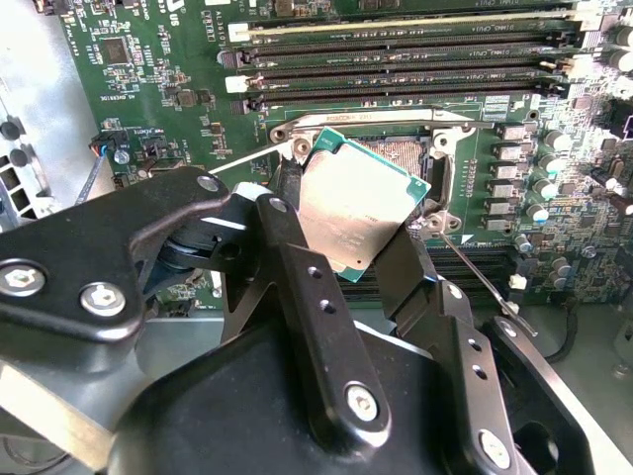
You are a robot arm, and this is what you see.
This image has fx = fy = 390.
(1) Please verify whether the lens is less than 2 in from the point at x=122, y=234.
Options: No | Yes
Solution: No
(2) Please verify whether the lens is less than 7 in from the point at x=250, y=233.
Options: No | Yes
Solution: Yes
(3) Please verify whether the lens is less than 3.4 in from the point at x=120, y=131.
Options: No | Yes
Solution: No
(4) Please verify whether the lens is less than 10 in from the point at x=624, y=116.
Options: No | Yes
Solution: Yes
